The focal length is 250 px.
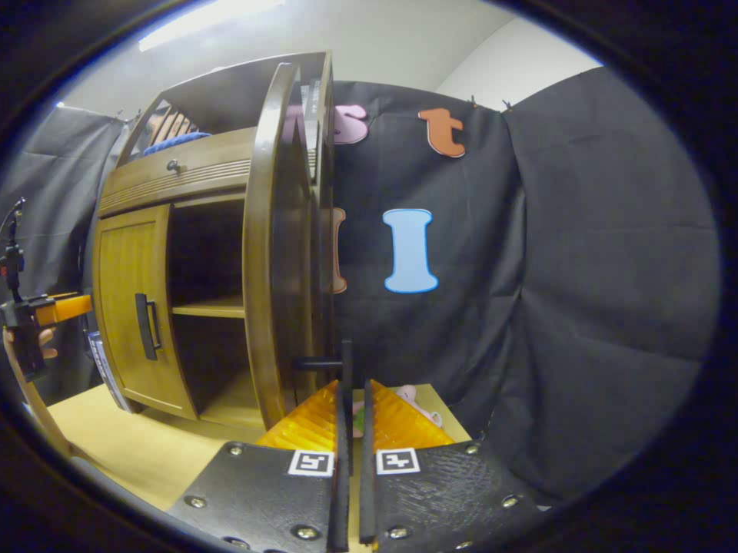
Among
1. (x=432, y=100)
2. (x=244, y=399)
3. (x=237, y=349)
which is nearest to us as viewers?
(x=244, y=399)

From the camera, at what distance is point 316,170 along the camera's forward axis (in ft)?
1.18

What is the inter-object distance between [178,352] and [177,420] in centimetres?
29.1

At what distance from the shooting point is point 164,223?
32.9cm

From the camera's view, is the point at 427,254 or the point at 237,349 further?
the point at 427,254

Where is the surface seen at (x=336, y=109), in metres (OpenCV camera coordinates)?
(-0.115, -0.743, 0.752)

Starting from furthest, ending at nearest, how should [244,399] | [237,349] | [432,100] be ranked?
[432,100], [237,349], [244,399]

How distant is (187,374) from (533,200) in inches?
48.48

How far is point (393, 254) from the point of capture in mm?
791

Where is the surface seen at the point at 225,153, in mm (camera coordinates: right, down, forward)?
(-254, -256, 340)

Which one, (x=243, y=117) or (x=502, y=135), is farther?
(x=502, y=135)

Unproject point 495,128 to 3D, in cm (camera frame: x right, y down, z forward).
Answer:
(59.7, -77.8, 83.9)

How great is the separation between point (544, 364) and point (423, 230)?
72.4 centimetres

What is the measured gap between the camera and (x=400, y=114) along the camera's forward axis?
2.566ft

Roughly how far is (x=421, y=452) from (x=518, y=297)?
0.98 meters

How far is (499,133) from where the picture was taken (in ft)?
2.74

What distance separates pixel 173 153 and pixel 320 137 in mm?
316

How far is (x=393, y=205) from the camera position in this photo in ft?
2.60

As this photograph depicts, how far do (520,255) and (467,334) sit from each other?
40.2cm

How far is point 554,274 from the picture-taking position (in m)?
0.69

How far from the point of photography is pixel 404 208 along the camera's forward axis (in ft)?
2.61

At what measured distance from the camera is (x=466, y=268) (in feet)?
2.71

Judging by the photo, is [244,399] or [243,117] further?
[243,117]
